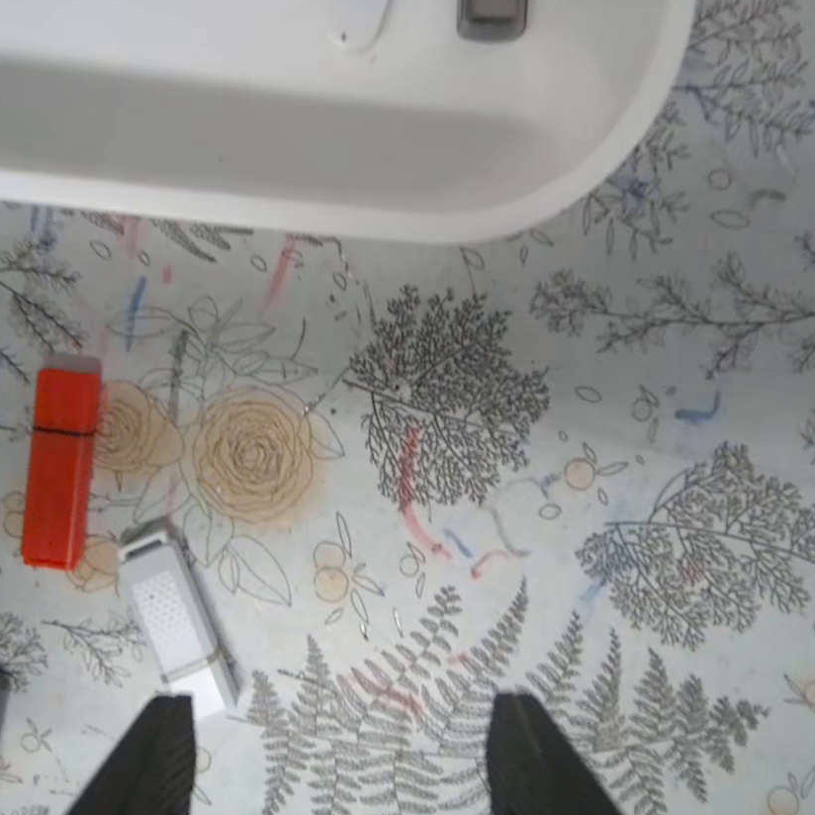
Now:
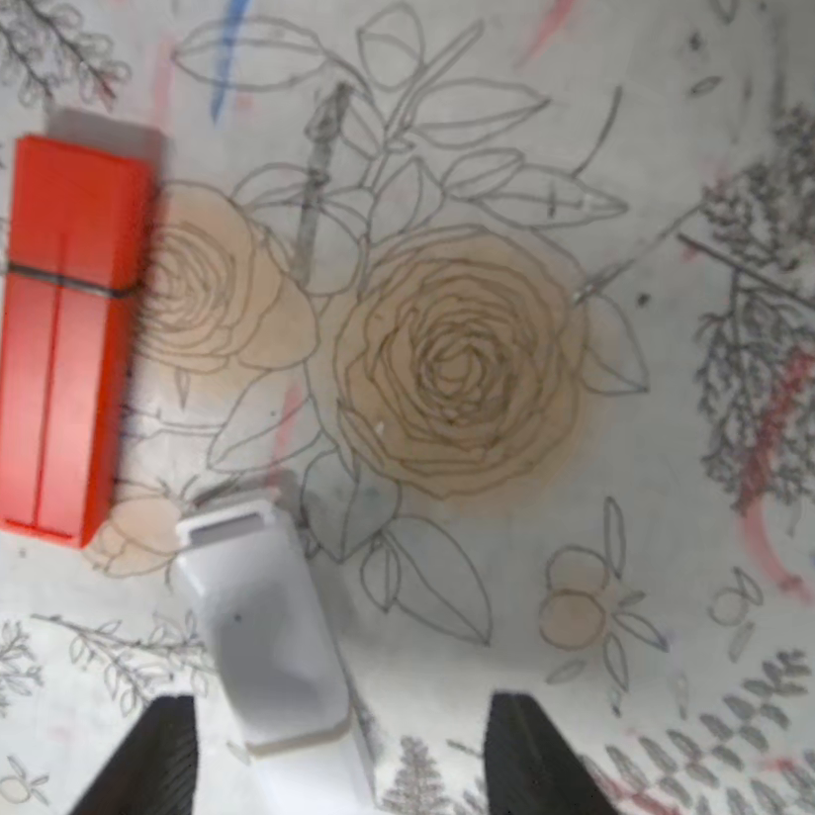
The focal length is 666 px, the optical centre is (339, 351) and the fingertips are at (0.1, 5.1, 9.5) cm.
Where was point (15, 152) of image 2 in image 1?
[37, 375]
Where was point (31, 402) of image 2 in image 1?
[43, 494]
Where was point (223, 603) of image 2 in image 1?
[144, 591]
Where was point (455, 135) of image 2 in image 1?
[236, 347]
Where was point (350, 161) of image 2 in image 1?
[191, 363]
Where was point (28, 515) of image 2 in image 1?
[41, 555]
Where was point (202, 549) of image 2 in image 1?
[132, 561]
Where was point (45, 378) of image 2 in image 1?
[50, 481]
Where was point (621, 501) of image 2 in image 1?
[343, 514]
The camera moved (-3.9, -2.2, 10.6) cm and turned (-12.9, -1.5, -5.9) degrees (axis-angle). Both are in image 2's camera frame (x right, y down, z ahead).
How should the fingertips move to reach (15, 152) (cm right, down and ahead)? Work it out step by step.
Same point in image 1: (37, 375)
Lens distortion: small
Without the rotation = (37, 375) rotated by (12.9, 1.5, 5.9) degrees = (58, 193)
Shift in x = 58 - 15 = 43 px
Pixels from centre = 58 - 339 = -281 px
Depth = (focal length · move right - pixels from centre · move ahead) / shift = (666 · (-3.9) - (-281) · 10.6) / 43 = (-2597.4 - (-2978.6)) / 43 = 381.2 / 43 = 8.9 cm
Right of the camera = (x - centre x) · depth / focal length = (15 - 339) · 8.9 / 666 = -4.3 cm
Down from the camera = (y - centre y) · depth / focal length = (152 - 351) · 8.9 / 666 = -2.7 cm
Offset = (right, down, depth) - fingertips = (-4.3, -2.7, 8.9) - (0.1, 5.1, 9.5) = (-4.4, -7.8, -0.6) cm
Between the fingers? no
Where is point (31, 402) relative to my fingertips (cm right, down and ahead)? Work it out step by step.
Same point in image 1: (43, 494)
Lens distortion: small, but non-square pixels can throw off triangulation
Depth ≈ 9.6 cm
Right of the camera = (x - centre x) · depth / focal length = (31 - 339) · 9.6 / 666 = -4.4 cm
Down from the camera = (y - centre y) · depth / focal length = (402 - 351) · 9.6 / 666 = 0.7 cm
Offset = (right, down, depth) - fingertips = (-4.4, 0.7, 9.6) - (0.1, 5.1, 9.5) = (-4.5, -4.4, 0.1) cm
Between the fingers? no
